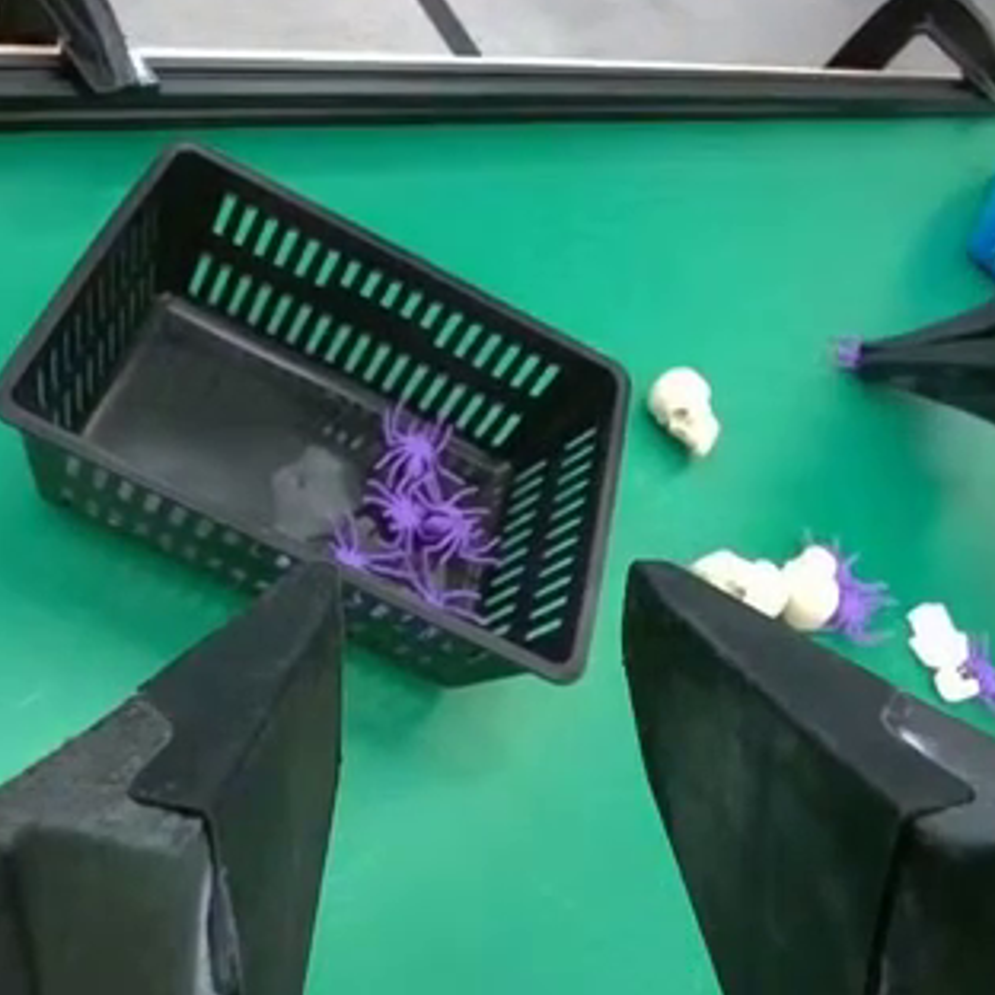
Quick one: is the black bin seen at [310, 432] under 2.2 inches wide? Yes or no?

no

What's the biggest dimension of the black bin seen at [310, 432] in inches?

6.3 inches

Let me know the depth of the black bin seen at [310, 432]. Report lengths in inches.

13.2 inches

